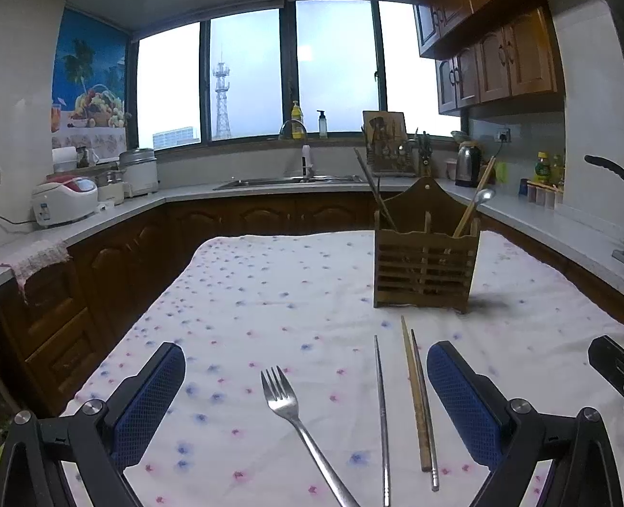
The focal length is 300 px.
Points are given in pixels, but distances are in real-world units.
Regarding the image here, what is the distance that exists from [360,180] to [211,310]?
141.4 centimetres

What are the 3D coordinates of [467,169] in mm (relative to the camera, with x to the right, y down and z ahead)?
(937, -508, 1600)

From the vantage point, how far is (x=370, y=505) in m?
0.159

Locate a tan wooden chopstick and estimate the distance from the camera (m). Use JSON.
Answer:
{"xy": [414, 394], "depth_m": 0.263}

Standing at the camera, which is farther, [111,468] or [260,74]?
[260,74]

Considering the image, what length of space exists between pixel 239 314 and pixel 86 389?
24.5cm

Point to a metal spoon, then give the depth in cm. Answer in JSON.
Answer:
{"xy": [483, 196], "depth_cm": 37.2}

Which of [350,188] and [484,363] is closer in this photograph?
[484,363]

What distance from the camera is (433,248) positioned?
0.387 meters

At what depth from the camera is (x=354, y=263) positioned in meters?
0.592

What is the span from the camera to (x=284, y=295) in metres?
0.476

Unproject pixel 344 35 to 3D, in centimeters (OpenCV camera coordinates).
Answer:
(27.2, -172.8, 192.3)

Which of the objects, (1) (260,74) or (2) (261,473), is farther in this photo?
(1) (260,74)

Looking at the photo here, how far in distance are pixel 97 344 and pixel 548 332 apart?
1.317 metres

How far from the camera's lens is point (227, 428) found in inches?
9.20

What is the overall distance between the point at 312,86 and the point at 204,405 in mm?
2308

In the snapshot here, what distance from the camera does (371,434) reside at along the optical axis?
0.737ft

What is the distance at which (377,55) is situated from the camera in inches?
77.76

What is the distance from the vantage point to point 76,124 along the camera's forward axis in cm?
136.9

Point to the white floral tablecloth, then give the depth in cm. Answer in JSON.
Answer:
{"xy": [254, 296], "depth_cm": 48.0}
